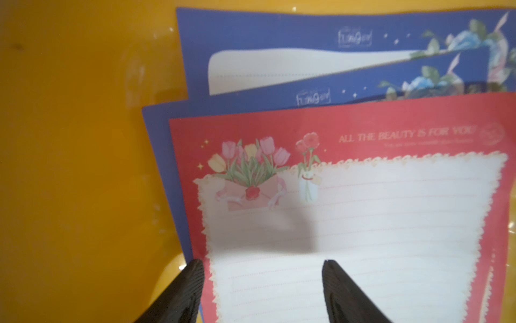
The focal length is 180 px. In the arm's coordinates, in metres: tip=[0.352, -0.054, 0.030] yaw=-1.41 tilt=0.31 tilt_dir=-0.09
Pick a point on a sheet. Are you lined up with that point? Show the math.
Sheet: at (377, 186)
Where the gripper would land: (259, 256)
Offset right in the picture ≈ 0.064 m
Offset up in the picture ≈ 0.038 m
Picture right, in the arm's axes = (cos(yaw), sin(yaw)) = (cos(-1.41), sin(-1.41)) = (0.160, -0.987)
Picture up, in the arm's axes = (-sin(yaw), cos(yaw)) = (0.987, 0.160)
Move = offset right × picture right + offset up × picture up = 0.064 × (0.160, -0.987) + 0.038 × (0.987, 0.160) = (0.048, -0.057) m
New position = tip + move = (0.352, -0.054) + (0.048, -0.057) = (0.400, -0.111) m
Length of the move = √(0.048² + (-0.057)²) = 0.075 m
Lined up (within 0.02 m)? 0.075 ≥ 0.02, so no
